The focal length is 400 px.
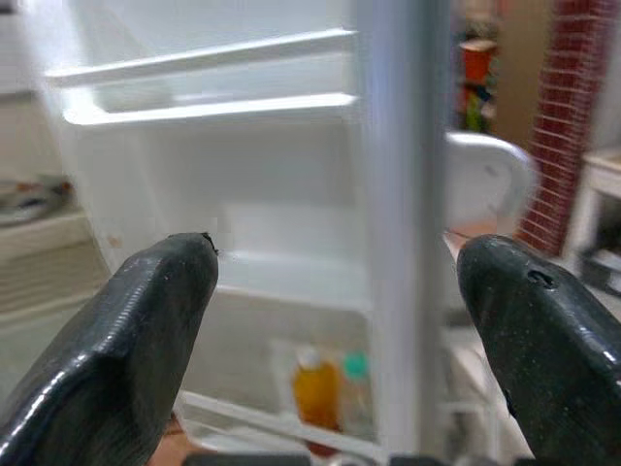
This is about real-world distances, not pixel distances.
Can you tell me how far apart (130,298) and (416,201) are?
0.34 m

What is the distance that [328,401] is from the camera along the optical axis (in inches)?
22.86

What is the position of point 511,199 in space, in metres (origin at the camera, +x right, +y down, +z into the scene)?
(0.306, -0.056, 0.599)

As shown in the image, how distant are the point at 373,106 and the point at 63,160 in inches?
14.40

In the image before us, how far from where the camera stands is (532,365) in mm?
72

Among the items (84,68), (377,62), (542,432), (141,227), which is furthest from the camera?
(141,227)

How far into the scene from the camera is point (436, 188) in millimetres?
390

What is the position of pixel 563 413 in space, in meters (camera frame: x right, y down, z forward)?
(0.042, 0.030, 0.065)

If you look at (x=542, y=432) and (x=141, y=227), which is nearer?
(x=542, y=432)

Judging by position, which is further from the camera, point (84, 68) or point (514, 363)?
point (84, 68)

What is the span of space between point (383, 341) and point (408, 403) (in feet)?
0.43

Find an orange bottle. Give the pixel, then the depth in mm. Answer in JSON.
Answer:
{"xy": [312, 393], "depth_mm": 580}

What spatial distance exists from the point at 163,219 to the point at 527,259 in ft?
1.74

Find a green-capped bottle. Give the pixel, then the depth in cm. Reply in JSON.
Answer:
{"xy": [356, 389], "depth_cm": 54.0}

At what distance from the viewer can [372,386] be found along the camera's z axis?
499 mm

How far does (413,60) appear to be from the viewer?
12.65 inches

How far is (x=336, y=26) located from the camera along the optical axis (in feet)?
1.12

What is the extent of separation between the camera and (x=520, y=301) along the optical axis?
75mm

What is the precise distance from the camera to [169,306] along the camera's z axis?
0.235ft
